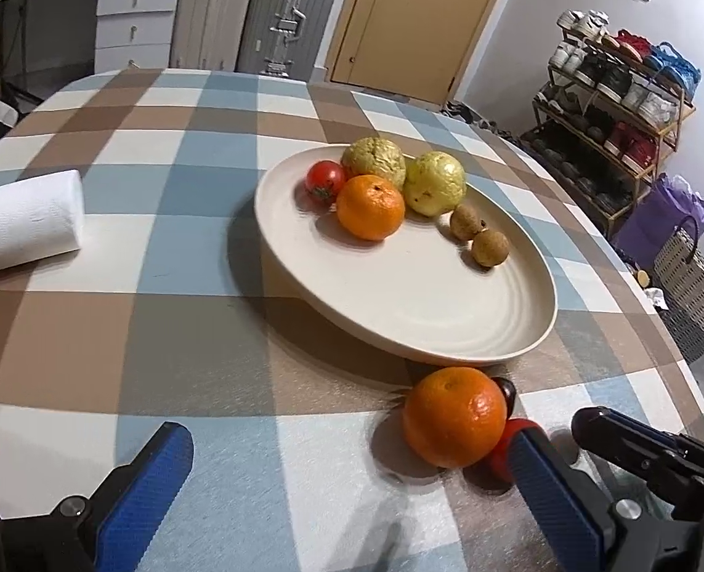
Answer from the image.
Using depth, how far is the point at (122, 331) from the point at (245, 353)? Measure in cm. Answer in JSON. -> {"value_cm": 5.9}
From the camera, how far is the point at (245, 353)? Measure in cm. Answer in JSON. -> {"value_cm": 16.1}
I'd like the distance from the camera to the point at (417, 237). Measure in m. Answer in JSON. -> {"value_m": 0.258}
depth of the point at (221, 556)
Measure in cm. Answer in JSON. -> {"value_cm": 9.9}
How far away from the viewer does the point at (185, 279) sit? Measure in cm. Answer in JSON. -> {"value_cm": 17.9}
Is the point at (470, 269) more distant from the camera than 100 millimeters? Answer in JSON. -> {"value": true}
